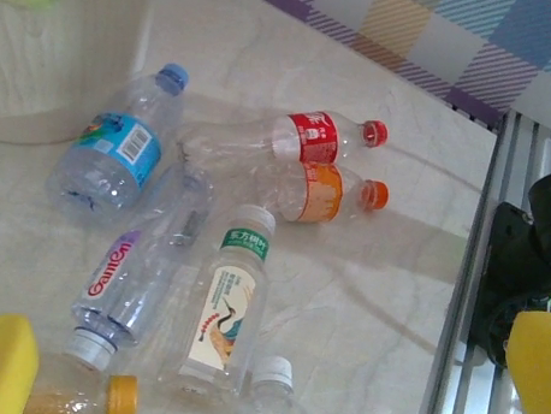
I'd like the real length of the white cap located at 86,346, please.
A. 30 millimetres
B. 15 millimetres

A

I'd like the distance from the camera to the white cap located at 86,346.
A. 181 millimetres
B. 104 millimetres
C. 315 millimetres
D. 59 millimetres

C

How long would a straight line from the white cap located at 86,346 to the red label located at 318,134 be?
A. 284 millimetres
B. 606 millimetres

A

